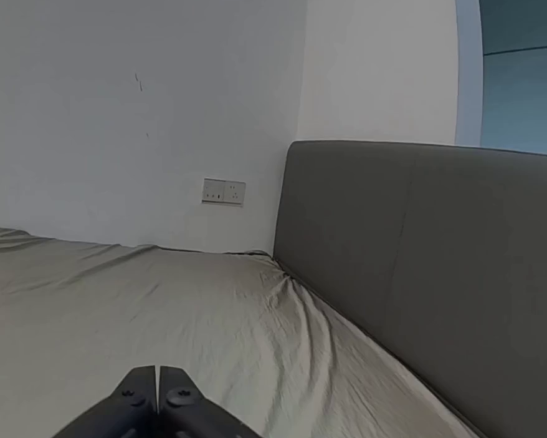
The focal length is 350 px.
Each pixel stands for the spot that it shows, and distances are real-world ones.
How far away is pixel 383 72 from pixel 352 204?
1.351 ft

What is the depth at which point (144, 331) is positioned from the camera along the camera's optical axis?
0.723 meters

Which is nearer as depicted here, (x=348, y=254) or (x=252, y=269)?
(x=348, y=254)

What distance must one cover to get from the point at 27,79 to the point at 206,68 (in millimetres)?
711

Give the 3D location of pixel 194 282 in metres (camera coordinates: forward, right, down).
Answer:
(1.078, -0.242, 0.200)

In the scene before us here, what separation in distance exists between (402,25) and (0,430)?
1291mm

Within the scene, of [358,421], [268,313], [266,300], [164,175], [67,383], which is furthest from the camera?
[164,175]

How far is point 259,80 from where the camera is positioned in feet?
4.610

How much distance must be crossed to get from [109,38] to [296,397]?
1324 millimetres

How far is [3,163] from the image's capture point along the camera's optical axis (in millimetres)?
1058

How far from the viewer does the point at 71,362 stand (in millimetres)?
535

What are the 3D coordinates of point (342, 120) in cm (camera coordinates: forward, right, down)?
(121.7, 25.2, -33.8)

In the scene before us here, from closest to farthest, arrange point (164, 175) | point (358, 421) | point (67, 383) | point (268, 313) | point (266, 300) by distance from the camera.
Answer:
1. point (67, 383)
2. point (358, 421)
3. point (268, 313)
4. point (266, 300)
5. point (164, 175)

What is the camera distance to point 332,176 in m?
1.147

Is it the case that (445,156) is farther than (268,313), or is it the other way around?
(268,313)

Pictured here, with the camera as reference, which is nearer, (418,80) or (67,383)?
(67,383)

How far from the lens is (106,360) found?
1.893 ft

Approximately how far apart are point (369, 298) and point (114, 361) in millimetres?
646

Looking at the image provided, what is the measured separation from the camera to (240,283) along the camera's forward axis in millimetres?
1156

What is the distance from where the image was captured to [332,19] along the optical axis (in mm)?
1255

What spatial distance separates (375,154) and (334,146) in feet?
0.733

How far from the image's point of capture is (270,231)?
1.545 metres

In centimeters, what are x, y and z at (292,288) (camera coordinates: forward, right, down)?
(119.8, 7.0, 23.3)
